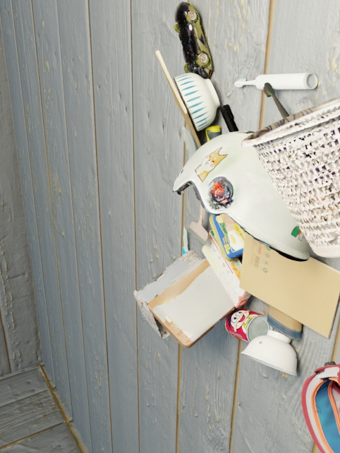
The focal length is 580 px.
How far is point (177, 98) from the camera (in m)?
1.194
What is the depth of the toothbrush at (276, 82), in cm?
100.6
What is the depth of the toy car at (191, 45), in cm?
117.3
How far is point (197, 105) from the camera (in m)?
1.128
